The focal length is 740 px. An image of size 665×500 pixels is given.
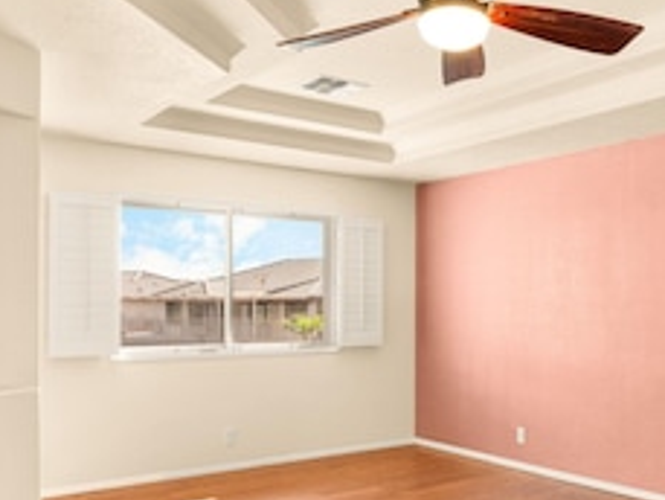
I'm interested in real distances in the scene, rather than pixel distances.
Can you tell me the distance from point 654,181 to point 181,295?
12.0 ft

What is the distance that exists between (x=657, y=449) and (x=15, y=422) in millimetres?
3623

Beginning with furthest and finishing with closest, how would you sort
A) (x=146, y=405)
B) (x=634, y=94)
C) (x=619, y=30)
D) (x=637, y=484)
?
1. (x=146, y=405)
2. (x=637, y=484)
3. (x=634, y=94)
4. (x=619, y=30)

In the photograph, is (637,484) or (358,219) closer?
(637,484)

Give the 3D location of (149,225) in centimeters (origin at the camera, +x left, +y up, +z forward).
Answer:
(124, 15, 595)

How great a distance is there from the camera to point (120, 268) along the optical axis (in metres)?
5.70

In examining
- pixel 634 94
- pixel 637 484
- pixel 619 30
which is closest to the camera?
pixel 619 30

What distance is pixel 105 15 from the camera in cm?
320

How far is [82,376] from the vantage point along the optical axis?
18.3ft

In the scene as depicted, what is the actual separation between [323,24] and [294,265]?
305cm

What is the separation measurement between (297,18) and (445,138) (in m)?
1.98

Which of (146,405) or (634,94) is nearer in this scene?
(634,94)

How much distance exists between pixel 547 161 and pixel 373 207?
5.77ft

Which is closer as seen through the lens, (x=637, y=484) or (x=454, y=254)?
(x=637, y=484)

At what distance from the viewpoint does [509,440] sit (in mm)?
5733

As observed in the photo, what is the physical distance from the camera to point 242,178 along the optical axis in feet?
20.2

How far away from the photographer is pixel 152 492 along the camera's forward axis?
5.39 metres

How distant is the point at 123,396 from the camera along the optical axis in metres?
5.67

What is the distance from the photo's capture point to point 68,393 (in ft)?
18.1

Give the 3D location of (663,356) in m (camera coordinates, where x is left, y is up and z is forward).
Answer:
(-2.19, -0.70, 4.47)

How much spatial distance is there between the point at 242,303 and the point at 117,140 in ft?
5.00

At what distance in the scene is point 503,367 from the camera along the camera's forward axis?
5843 mm

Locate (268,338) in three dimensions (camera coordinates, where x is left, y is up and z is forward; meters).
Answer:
(0.44, -0.76, 6.39)
